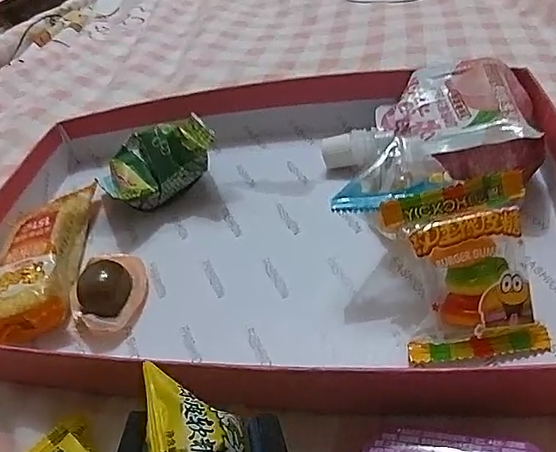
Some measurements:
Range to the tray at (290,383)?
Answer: 0.141 meters from the camera.
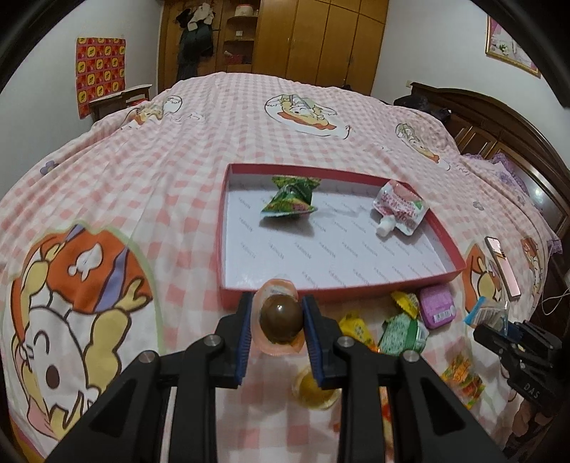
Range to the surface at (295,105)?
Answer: 0.646 meters from the camera.
